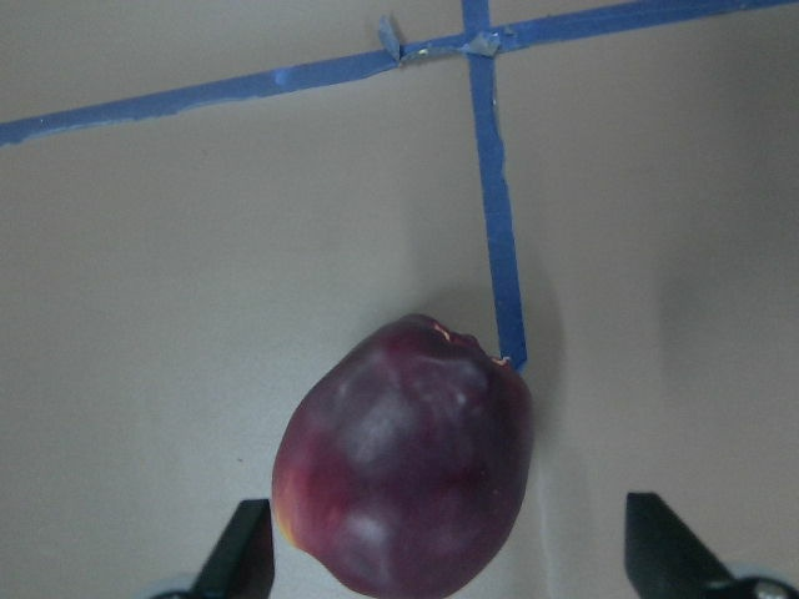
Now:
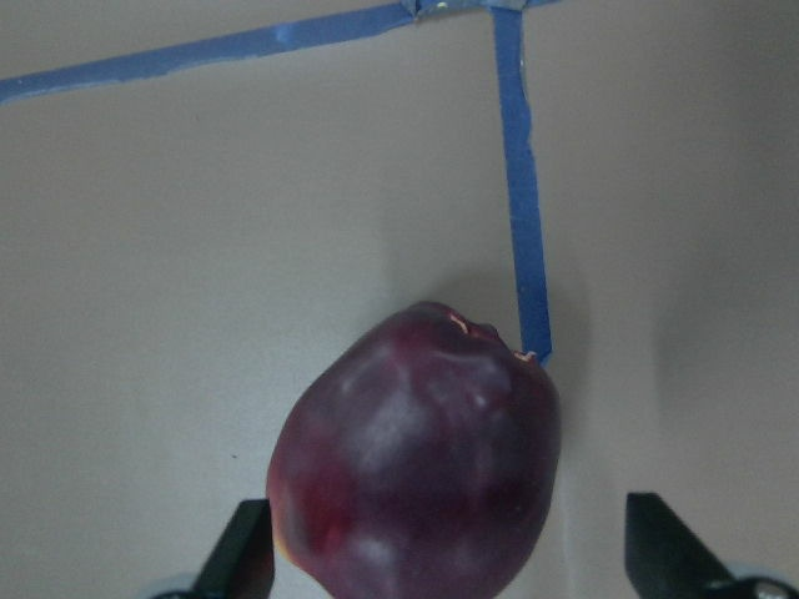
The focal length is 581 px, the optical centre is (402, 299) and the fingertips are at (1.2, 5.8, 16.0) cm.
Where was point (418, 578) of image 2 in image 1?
[409, 552]
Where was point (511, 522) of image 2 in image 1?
[489, 504]
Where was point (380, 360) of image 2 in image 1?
[373, 364]
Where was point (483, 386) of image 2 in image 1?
[464, 385]
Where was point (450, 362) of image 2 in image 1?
[434, 365]
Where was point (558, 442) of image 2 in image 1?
[532, 435]
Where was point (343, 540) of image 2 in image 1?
[342, 521]
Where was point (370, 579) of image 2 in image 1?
[366, 555]
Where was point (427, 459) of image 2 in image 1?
[415, 449]
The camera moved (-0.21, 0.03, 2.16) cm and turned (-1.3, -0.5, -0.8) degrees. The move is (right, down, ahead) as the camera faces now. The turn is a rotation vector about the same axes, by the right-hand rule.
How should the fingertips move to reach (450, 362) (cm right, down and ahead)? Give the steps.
In image 1: (434, 365)
Lens distortion: small, but there's too little parallax to triangulate reliably
Estimated depth ≈ 15.5 cm
Right of the camera = (x - centre x) × depth / focal length = (450 - 402) × 15.5 / 581 = 1.3 cm
Down from the camera = (y - centre y) × depth / focal length = (362 - 299) × 15.5 / 581 = 1.7 cm
From the fingertips = (right, down, depth) - fingertips = (1.3, 1.7, 15.5) - (1.2, 5.8, 16.0) = (0.1, -4.1, -0.5) cm
If I closed now, would that point be between the fingertips? no
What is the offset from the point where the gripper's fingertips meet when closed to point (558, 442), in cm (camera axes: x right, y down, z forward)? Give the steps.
In image 1: (532, 435)
Lens distortion: small
Corrected for the turn = (532, 435) rotated by (1.3, 0.5, 0.8) degrees = (535, 423)
Shift in x = 535 - 558 = -23 px
Pixels from centre = 535 - 402 = 133 px
Depth = (focal length × move right - pixels from centre × move ahead) / shift = (581 × (-0.21) - 133 × 2.16) / (-23) = (-122.01 - 287.28) / (-23) = -409.29 / (-23) = 17.8 cm
Right of the camera = (x - centre x) × depth / focal length = (558 - 402) × 17.8 / 581 = 4.8 cm
Down from the camera = (y - centre y) × depth / focal length = (442 - 299) × 17.8 / 581 = 4.4 cm
From the fingertips = (right, down, depth) - fingertips = (4.8, 4.4, 17.8) - (1.2, 5.8, 16.0) = (3.6, -1.4, 1.8) cm
If I closed now, would that point be between the fingertips? no
